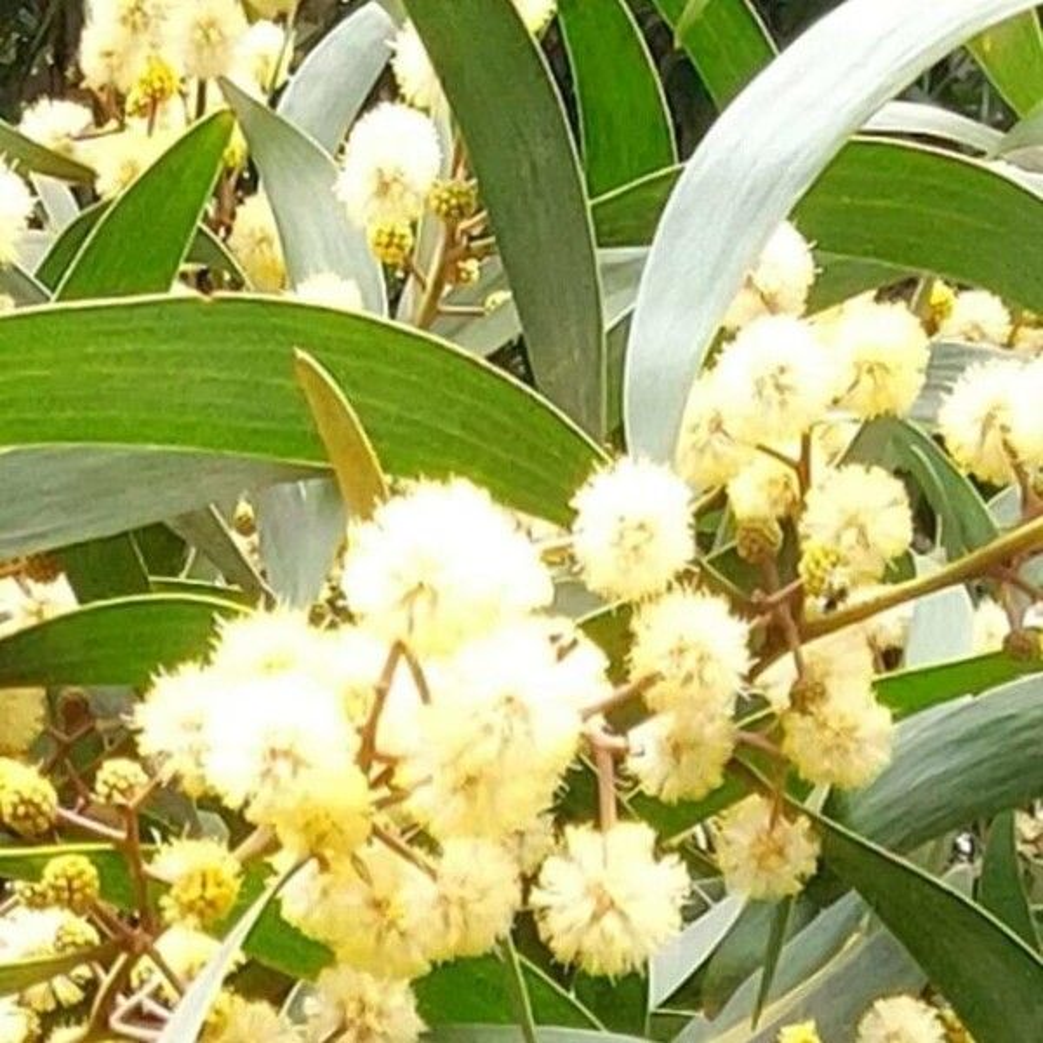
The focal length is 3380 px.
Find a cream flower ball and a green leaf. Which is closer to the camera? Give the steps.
Cream flower ball: at (442, 567), depth ≈ 21.0 cm
Green leaf: at (306, 200), depth ≈ 30.1 cm
Comparison: 21.0 < 30.1
Answer: cream flower ball
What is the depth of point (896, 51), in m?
0.236
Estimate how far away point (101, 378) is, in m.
0.227
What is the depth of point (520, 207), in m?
0.251
